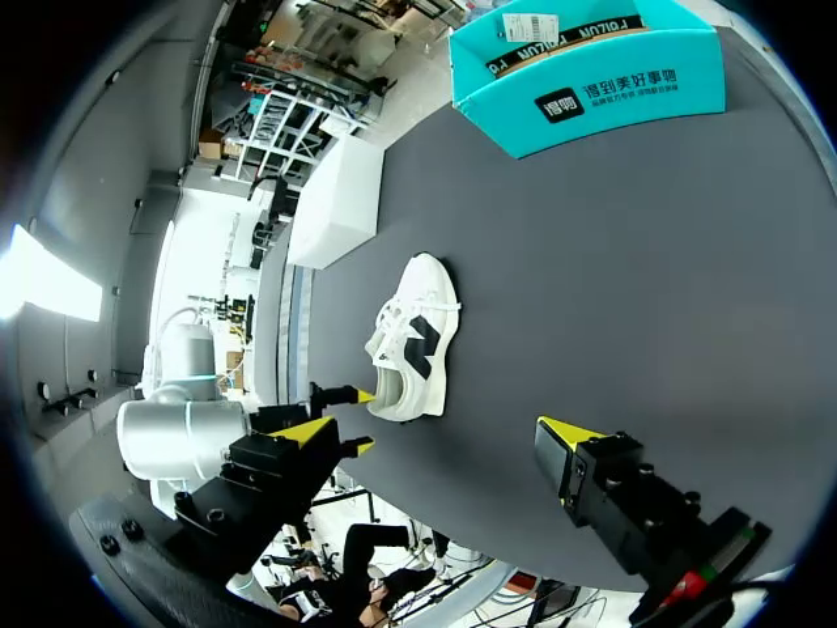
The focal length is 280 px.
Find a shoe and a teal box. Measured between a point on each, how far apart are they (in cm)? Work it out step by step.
Shoe: at (416, 323), depth ≈ 43.6 cm
Teal box: at (521, 97), depth ≈ 25.4 cm
Difference in the image plane ≈ 32.5 cm
Depth difference = 43.6 − 25.4 = 18.2 cm
Distance = √(difference in the image plane² + depth difference²) = √(32.5² + 18.2²) = 37.2 cm
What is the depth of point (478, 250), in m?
0.44
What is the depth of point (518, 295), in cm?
38.4
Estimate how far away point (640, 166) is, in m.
0.25
